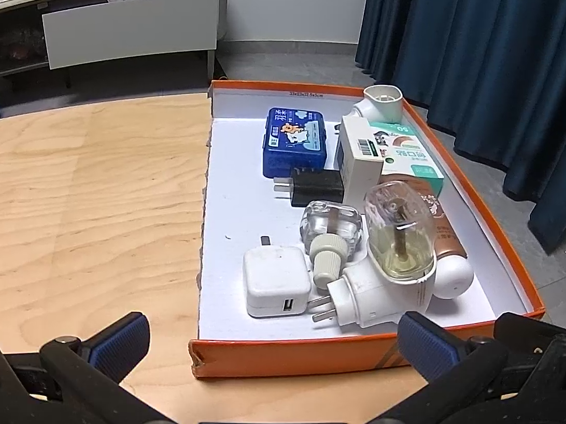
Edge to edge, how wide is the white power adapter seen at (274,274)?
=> 42 millimetres.
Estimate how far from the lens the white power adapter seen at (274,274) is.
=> 243 millimetres.
